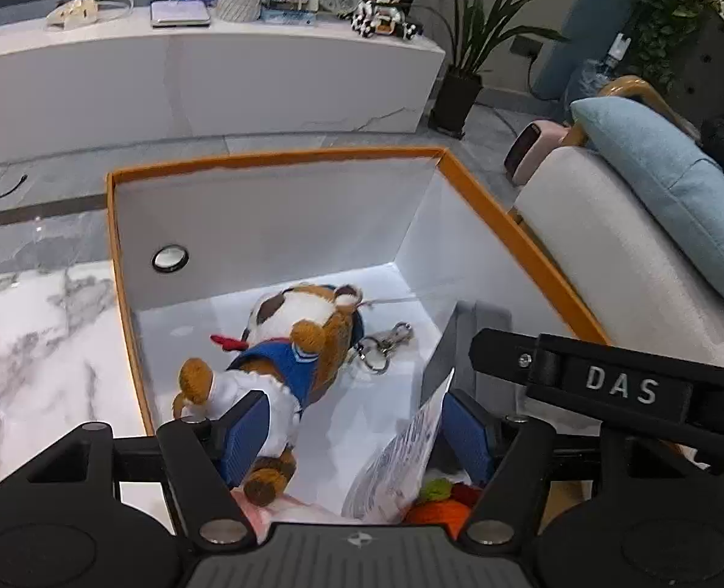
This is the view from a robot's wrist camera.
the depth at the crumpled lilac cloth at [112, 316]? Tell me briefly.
I don't see a crumpled lilac cloth.
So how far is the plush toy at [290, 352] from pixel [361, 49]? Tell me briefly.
The plush toy at [290, 352] and pixel [361, 49] are 112.7 cm apart.
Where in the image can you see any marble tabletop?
[35, 322]
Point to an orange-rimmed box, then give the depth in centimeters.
[486, 201], 27.0 cm
